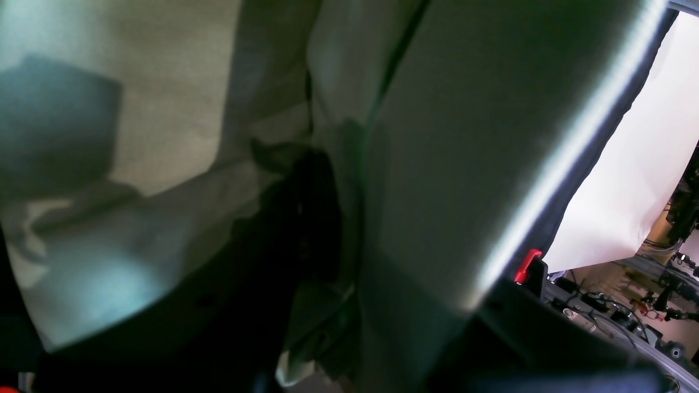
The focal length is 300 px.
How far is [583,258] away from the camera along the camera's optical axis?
62.9 centimetres

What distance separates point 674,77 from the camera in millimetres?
467

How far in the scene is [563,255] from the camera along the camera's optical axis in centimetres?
55.9

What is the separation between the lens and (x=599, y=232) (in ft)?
1.954

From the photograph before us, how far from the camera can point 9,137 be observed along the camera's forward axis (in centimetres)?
7.5

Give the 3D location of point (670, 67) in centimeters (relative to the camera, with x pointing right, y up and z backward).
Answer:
(47.8, 19.3, -43.7)

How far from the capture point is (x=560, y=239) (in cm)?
50.4

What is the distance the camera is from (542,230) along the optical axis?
42.7 cm

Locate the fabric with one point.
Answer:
(136, 109)

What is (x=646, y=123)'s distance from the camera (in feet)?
1.594
